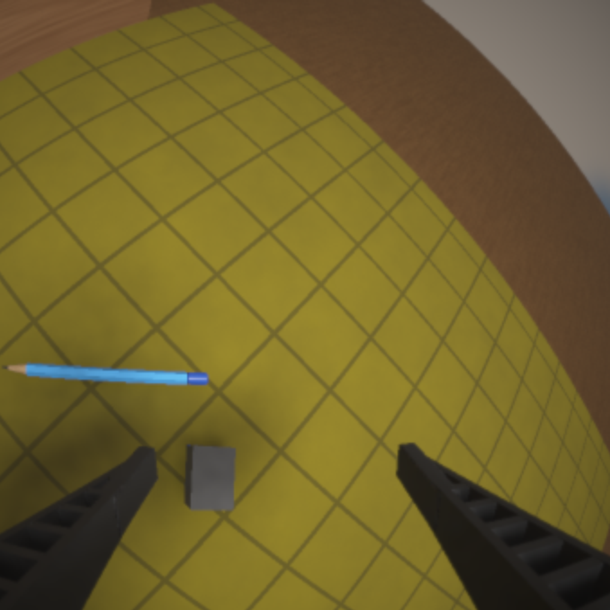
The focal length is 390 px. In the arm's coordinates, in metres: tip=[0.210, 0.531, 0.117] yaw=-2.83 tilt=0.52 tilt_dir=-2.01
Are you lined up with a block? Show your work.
Block: at (209, 477)
Where the gripper would land: (213, 455)
Error right in the picture ≈ -0.003 m
Error up in the picture ≈ -0.014 m
Picture right, in the arm's axes = (cos(yaw), sin(yaw)) = (cos(-2.83), sin(-2.83)) = (-0.952, -0.307)
Picture up, in the arm's axes = (-sin(yaw), cos(yaw)) = (0.307, -0.952)
Move = error right × picture right + error up × picture up = -0.003 × (-0.952, -0.307) + (-0.014) × (0.307, -0.952) = (-0.001, 0.014) m
Target = tip + move = (0.210, 0.531) + (-0.001, 0.014) = (0.209, 0.545) m
Length of the move = √((-0.001)² + 0.014²) = 0.014 m
Lined up (within 0.02 m)? 0.014 < 0.02, so yes
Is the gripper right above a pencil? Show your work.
Pencil: at (110, 375)
Where the gripper would land: (213, 455)
Error right in the picture ≈ -0.063 m
Error up in the picture ≈ 0.046 m
Picture right, in the arm's axes = (cos(yaw), sin(yaw)) = (cos(-2.83), sin(-2.83)) = (-0.952, -0.307)
Picture up, in the arm's axes = (-sin(yaw), cos(yaw)) = (0.307, -0.952)
Move = error right × picture right + error up × picture up = -0.063 × (-0.952, -0.307) + 0.046 × (0.307, -0.952) = (0.074, -0.024) m
Target = tip + move = (0.210, 0.531) + (0.074, -0.024) = (0.284, 0.507) m
Length of the move = √(0.074² + (-0.024)²) = 0.078 m
Lined up (within 0.02 m)? 0.078 ≥ 0.02, so no
